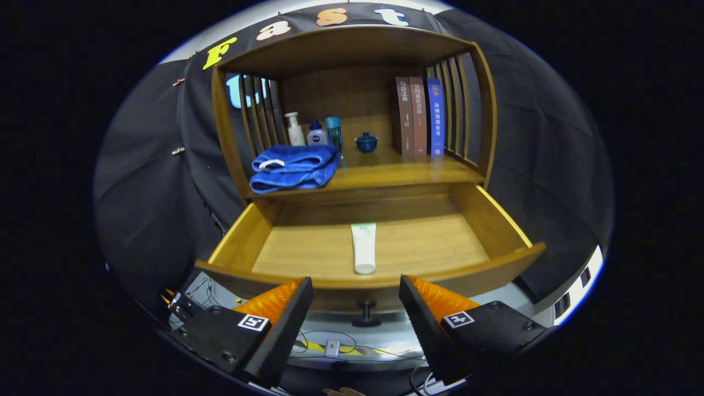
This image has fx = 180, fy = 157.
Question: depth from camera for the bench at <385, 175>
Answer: 37.0 centimetres

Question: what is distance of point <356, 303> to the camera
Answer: 19.3 centimetres

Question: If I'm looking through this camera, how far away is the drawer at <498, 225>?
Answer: 25.0 centimetres

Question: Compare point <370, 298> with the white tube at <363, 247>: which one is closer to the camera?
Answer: point <370, 298>

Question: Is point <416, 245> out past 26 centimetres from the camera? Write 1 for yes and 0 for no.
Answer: 1

